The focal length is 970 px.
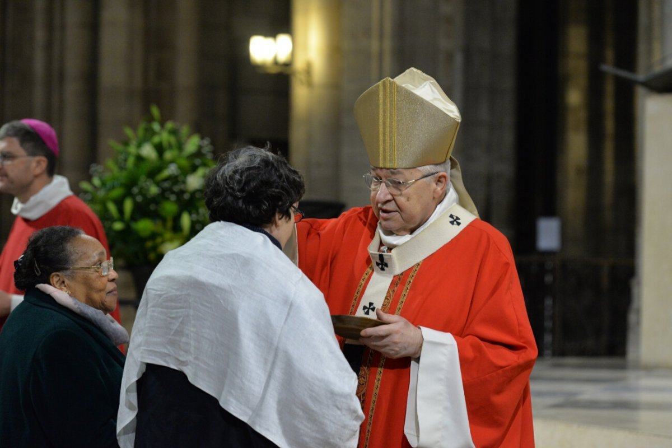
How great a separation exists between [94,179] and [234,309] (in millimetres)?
3605

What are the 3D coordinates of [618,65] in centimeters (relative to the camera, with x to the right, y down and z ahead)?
(541, -304, 1862)

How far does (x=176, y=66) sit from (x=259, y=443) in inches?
413

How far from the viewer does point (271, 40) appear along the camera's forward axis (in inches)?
443

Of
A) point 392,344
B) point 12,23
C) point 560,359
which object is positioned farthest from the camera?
point 12,23

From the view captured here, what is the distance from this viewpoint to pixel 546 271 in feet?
37.7

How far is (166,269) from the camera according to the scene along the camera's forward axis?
2240 mm

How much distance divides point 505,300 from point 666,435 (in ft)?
6.12

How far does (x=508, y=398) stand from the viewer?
276 centimetres

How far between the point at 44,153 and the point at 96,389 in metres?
1.87

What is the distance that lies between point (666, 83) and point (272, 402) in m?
5.97

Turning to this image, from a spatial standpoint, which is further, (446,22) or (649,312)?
(446,22)

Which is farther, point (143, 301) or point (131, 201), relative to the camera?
point (131, 201)

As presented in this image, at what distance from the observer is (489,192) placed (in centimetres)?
1414

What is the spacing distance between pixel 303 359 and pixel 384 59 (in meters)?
8.89

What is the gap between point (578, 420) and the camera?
187 inches

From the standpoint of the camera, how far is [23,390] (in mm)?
2498

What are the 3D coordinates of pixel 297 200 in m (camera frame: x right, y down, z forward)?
(-0.10, -0.06, 2.40)

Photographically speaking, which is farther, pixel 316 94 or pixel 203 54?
pixel 203 54

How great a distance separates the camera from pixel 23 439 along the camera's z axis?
251cm

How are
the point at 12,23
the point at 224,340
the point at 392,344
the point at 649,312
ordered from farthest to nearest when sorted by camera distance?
the point at 12,23
the point at 649,312
the point at 392,344
the point at 224,340

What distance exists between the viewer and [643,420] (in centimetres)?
472

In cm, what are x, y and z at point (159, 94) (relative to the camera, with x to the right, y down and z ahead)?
(-221, -163, 1221)
